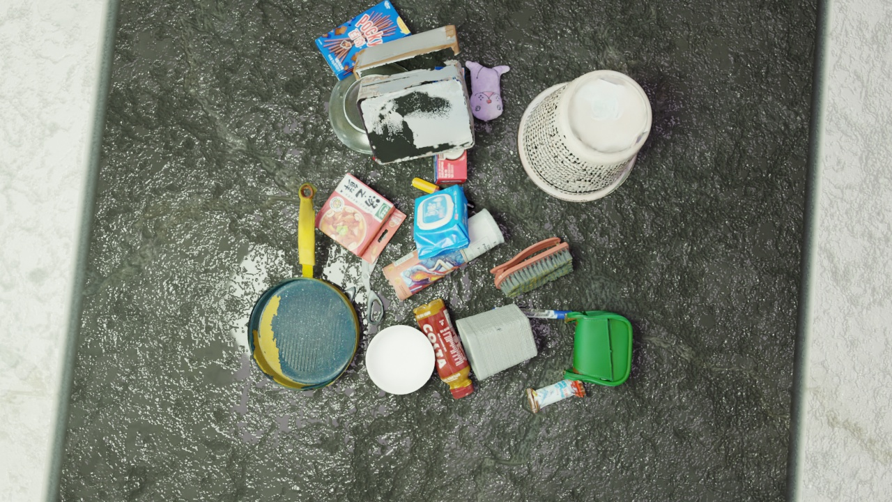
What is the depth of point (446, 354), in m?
1.107
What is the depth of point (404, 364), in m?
1.097
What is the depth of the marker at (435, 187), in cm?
117.2
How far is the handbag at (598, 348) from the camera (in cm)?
113.8
